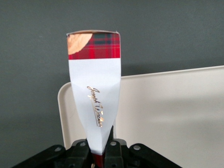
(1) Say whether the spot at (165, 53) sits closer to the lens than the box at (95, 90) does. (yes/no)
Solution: no
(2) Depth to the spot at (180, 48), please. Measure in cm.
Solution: 29.7 centimeters
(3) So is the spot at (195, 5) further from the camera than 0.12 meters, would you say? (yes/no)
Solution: yes
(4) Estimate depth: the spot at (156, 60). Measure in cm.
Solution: 30.1 centimeters
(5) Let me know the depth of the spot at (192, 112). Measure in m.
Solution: 0.306 meters
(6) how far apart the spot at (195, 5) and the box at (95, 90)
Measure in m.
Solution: 0.305 meters
